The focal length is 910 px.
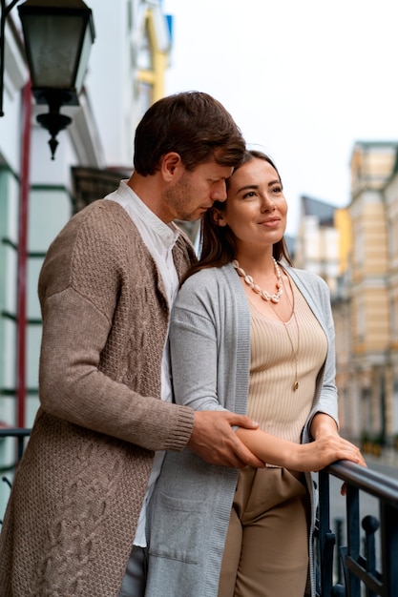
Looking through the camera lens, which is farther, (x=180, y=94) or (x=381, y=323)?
(x=381, y=323)

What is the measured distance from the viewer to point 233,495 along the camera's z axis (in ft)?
7.87

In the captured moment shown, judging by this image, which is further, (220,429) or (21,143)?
(21,143)

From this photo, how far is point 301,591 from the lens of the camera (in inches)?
98.1

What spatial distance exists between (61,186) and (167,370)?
18.2 feet

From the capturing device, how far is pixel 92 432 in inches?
87.4

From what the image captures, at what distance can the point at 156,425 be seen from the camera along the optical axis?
7.16ft

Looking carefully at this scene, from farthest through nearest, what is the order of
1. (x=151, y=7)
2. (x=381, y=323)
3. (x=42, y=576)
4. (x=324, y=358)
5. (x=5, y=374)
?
1. (x=381, y=323)
2. (x=151, y=7)
3. (x=5, y=374)
4. (x=324, y=358)
5. (x=42, y=576)

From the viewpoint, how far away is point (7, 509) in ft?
7.73

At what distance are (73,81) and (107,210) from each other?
2.26 metres

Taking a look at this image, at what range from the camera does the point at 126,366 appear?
2.27m

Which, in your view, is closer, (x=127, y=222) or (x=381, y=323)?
(x=127, y=222)

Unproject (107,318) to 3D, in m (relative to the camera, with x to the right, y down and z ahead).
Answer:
(-0.22, 0.05, 2.20)

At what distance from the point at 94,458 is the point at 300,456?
52 cm

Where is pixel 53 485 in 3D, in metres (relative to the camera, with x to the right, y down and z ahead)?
(-0.35, 0.45, 2.19)

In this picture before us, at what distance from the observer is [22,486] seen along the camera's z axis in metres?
2.28

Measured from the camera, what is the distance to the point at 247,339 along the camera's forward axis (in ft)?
8.03

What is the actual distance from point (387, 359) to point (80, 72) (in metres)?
36.3

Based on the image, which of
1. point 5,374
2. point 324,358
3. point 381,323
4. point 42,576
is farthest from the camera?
point 381,323

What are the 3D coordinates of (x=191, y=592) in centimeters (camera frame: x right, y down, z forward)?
(-2, 76, 234)

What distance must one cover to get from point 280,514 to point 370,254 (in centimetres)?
3905

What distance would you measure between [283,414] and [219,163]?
704 millimetres

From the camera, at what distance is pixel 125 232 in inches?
92.4
